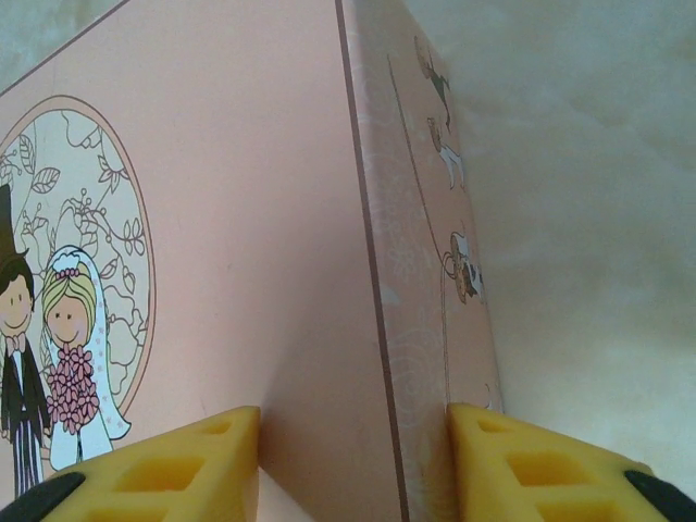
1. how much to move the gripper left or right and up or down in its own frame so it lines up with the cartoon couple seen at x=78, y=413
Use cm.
It's 8.0 centimeters left and 2.1 centimeters down.
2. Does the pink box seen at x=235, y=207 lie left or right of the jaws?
I'd say left.
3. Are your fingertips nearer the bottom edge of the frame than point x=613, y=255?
Yes.
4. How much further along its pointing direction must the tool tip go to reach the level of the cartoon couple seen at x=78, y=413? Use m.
I'd say 0.025 meters.
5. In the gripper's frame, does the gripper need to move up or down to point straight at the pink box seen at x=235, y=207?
It's up.
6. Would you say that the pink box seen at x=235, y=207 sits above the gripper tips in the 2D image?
Yes.
